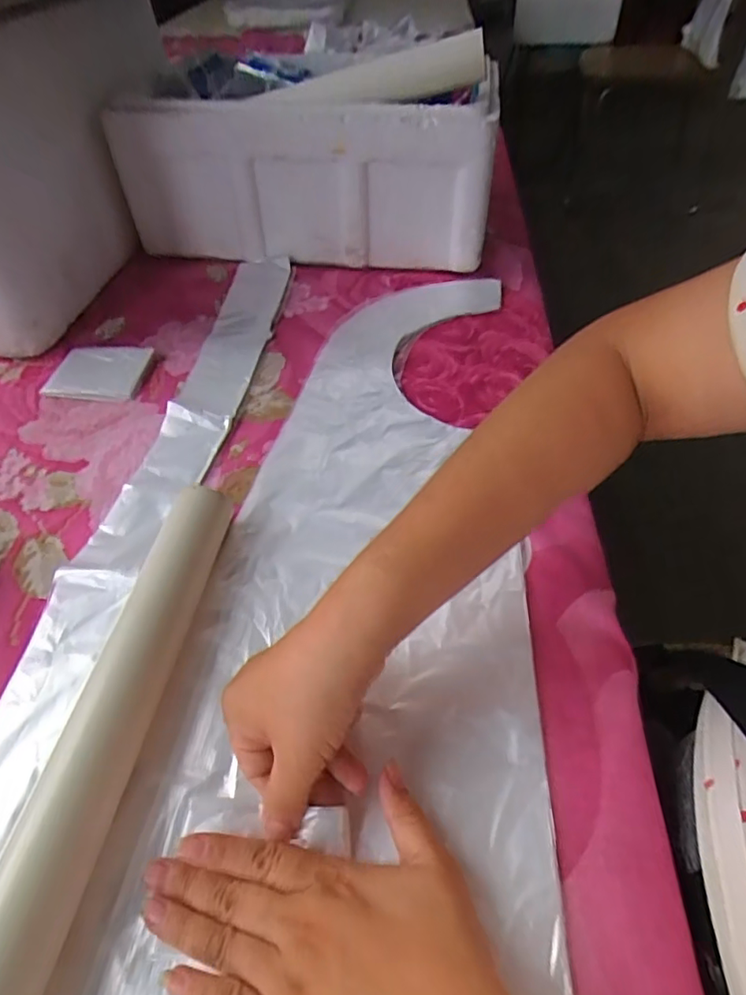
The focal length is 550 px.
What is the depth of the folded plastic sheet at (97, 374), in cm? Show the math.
Edges: (41, 392), (154, 351)
Actual size ≈ 11.1 cm
Apparent size = √((154 - 41)² + (392 - 351)²) = 120 px
Depth = focal length · actual size / apparent size = 550 · 11.1 / 120 = 50.9 cm
